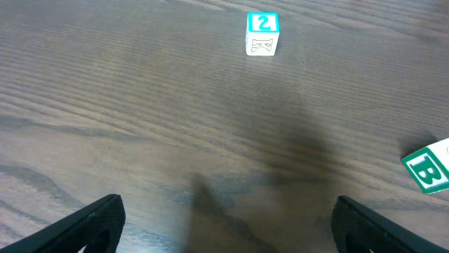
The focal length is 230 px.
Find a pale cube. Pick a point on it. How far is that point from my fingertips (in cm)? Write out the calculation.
Where the fingertips would meet: at (224, 207), depth ≈ 9.5 cm
Pale cube: at (262, 21), depth ≈ 21.8 cm
Forward = object depth - fingertip depth = 21.8 - 9.5 = 12.3 cm
Right of the fingertips ≈ 3.6 cm
Down from the fingertips ≈ -13.5 cm
Distance = √(forward² + right² + down²) = √(12.3² + 3.6² + (-13.5)²) = 18.6 cm
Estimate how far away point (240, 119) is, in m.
0.20
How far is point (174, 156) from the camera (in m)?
0.19
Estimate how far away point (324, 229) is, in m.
0.16
